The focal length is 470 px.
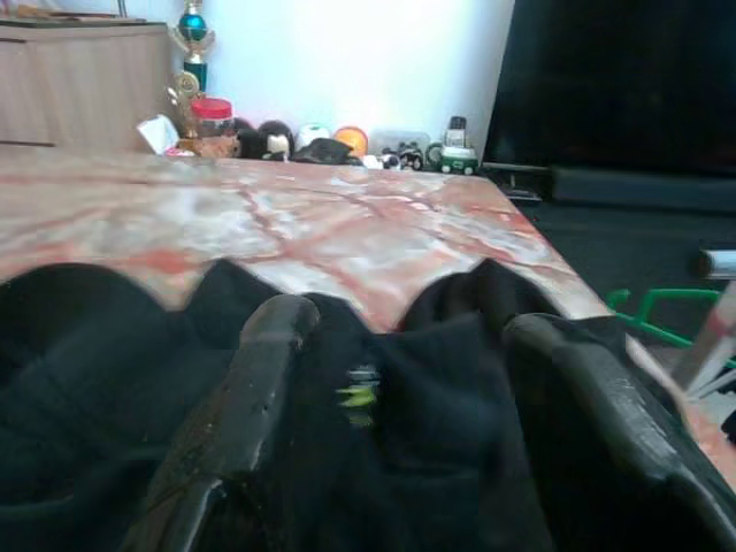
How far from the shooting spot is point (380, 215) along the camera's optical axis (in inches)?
22.35

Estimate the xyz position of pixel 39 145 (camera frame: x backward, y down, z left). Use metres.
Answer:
(-0.771, -0.217, 0.548)

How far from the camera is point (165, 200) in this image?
1.801 feet

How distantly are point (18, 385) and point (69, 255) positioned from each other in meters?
0.290

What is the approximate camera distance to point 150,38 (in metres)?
1.090

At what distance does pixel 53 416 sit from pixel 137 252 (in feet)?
0.958

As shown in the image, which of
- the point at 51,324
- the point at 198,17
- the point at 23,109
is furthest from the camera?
the point at 198,17

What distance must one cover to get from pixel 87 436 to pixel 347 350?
111 mm

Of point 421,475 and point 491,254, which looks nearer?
point 421,475

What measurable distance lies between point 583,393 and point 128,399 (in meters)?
0.171

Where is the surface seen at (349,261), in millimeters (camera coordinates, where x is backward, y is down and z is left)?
(-450, -14, 22)

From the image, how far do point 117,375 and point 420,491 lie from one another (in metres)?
0.126

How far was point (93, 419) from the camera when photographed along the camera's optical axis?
0.568 feet

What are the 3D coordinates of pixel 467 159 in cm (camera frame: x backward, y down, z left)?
(-133.5, -33.3, -27.1)

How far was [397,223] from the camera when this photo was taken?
549 millimetres

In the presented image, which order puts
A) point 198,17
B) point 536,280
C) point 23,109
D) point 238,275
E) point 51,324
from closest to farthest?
point 51,324, point 238,275, point 536,280, point 23,109, point 198,17

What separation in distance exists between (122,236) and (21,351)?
1.034 feet

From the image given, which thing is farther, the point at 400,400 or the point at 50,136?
the point at 50,136

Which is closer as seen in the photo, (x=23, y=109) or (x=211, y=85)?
(x=23, y=109)

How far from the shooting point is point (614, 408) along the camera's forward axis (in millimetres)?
64

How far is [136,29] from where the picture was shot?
1.011 meters

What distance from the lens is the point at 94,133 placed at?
857mm

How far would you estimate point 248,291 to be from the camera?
260 mm
